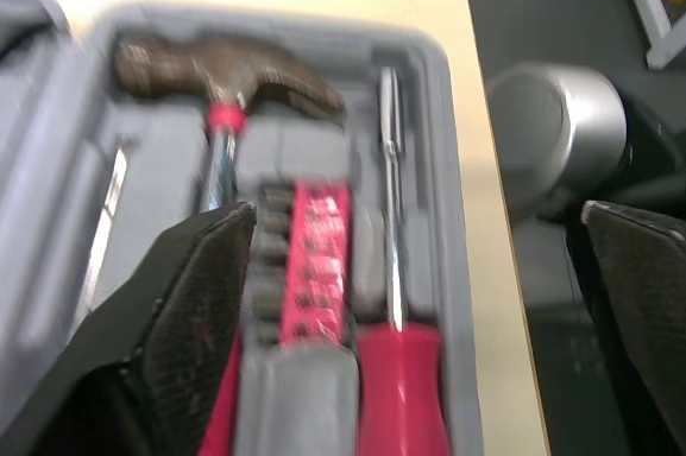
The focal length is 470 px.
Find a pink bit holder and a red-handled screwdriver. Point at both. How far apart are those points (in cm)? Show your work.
Pink bit holder: pixel (315, 266), depth ≈ 12.9 cm
Red-handled screwdriver: pixel (397, 409), depth ≈ 11.1 cm
Difference in the image plane ≈ 3.8 cm
Depth difference = 12.9 - 11.1 = 1.8 cm
Straight-line distance = √(difference in the image plane² + depth difference²) = √(3.8² + 1.8²) = 4.2 cm
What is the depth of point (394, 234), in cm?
13.7
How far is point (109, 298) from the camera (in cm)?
6.2
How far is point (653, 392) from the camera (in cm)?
7.7
